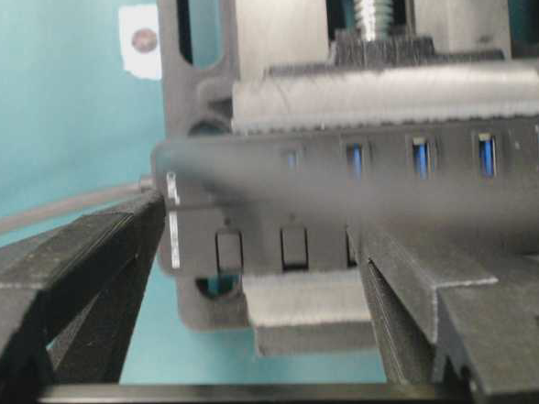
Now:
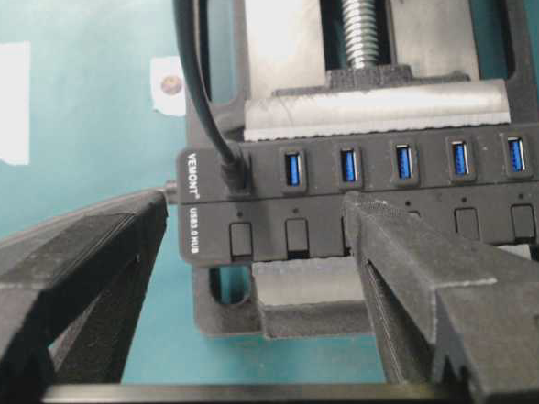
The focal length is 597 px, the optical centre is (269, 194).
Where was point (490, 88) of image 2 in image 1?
[528, 70]
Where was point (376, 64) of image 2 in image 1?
[390, 34]
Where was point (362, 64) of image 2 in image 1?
[374, 34]
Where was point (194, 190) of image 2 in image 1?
[173, 192]
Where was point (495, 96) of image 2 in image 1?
[533, 80]
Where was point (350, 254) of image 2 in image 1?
[355, 268]
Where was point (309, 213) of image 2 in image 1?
[308, 221]
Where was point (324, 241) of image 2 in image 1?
[325, 253]
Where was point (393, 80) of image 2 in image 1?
[411, 56]
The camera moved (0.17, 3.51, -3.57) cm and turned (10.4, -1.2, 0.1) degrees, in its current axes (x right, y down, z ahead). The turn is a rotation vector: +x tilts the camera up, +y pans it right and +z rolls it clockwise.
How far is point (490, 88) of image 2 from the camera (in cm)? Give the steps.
Same point in image 1: (528, 70)
Lens distortion: small
With the camera's turn undone = (528, 70) rotated by (-10.4, 1.2, -0.1) degrees = (537, 179)
Parallax in y = 179 - 88 = 91 px
Pixels from centre = 179 - 194 = -15 px
Depth = (focal length × move down - pixels from centre × move ahead) / parallax = (597 × 3.51 - (-15) × (-3.57)) / 91 = (2095.47 - 53.55) / 91 = 2041.92 / 91 = 22.4 cm
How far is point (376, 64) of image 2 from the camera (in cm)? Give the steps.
Same point in image 1: (390, 34)
Lens distortion: small
With the camera's turn undone = (390, 34) rotated by (-10.4, 1.2, -0.1) degrees = (399, 145)
Parallax in y = 145 - 64 = 81 px
Pixels from centre = 145 - 194 = -49 px
Depth = (focal length × move down - pixels from centre × move ahead) / parallax = (597 × 3.51 - (-49) × (-3.57)) / 81 = (2095.47 - 174.93) / 81 = 1920.54 / 81 = 23.7 cm
